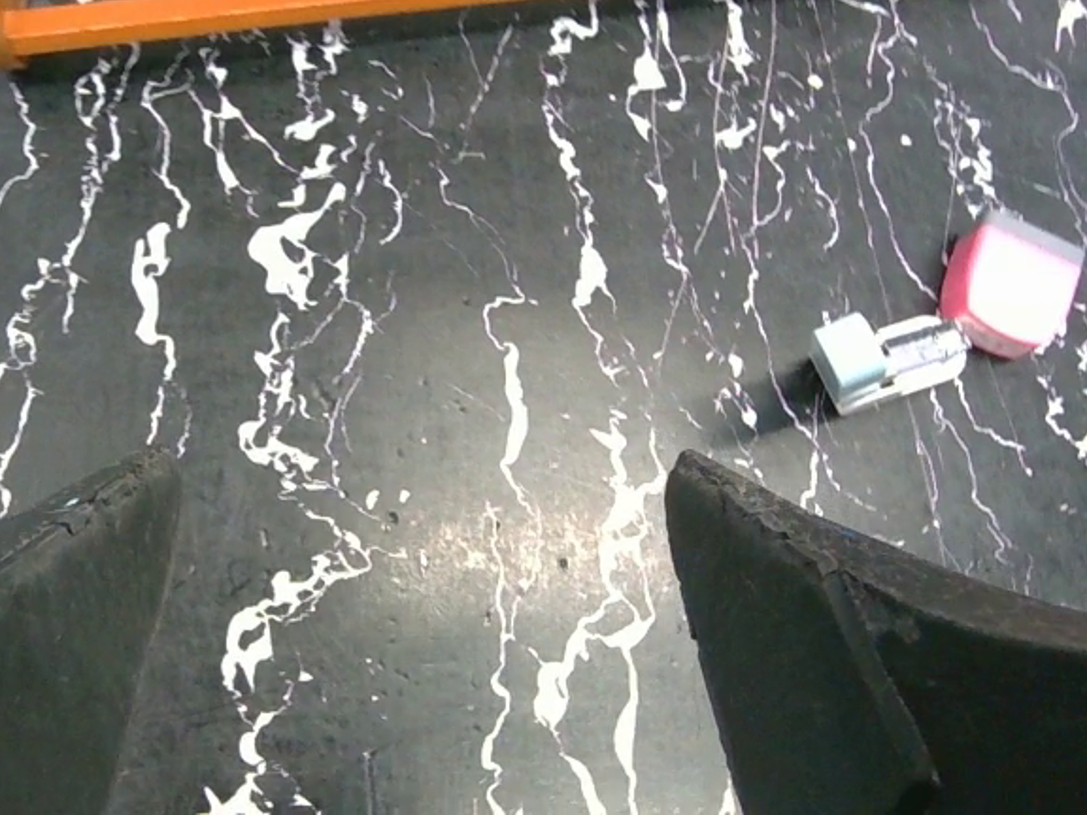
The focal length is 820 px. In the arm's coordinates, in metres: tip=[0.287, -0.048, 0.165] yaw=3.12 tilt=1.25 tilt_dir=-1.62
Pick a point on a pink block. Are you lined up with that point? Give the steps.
Pink block: pixel (1012, 276)
Where the gripper would land, going straight down: (395, 575)
Gap right in the picture ~ 0.245 m
Gap up in the picture ~ 0.116 m
Picture right, in the arm's axes = (cos(yaw), sin(yaw)) = (cos(3.12), sin(3.12)) = (-1.000, 0.022)
Picture up, in the arm's axes = (-sin(yaw), cos(yaw)) = (-0.022, -1.000)
Move = gap right * picture right + gap up * picture up = 0.245 * (-1.000, 0.022) + 0.116 * (-0.022, -1.000) = (-0.248, -0.111) m
New position = tip + move = (0.287, -0.048) + (-0.248, -0.111) = (0.039, -0.159) m
Distance to move = sqrt((-0.248)**2 + (-0.111)**2) = 0.272 m
Lined up (within 0.02 m)? 0.272 >= 0.02, so no
